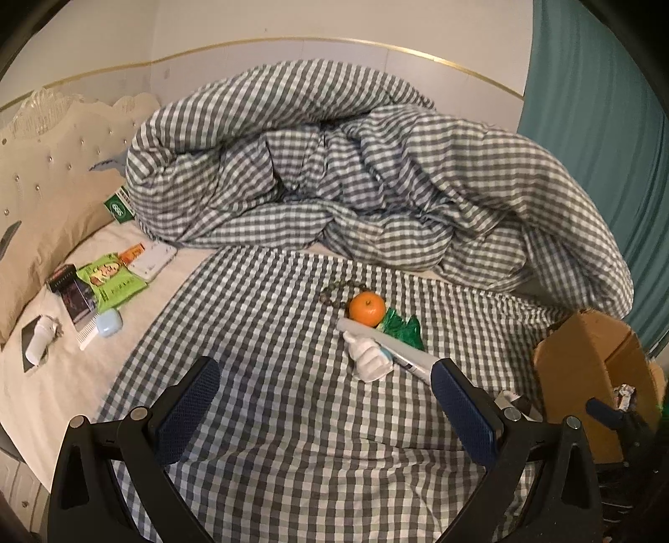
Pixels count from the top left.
Which of point (x=379, y=264) and point (x=417, y=325) is at the front, depth-wise? Point (x=417, y=325)
Which of point (x=291, y=486) and point (x=404, y=272) is at the front, depth-wise? Point (x=291, y=486)
Which of point (x=405, y=417) and point (x=230, y=125) is at the front, depth-wise? Point (x=405, y=417)
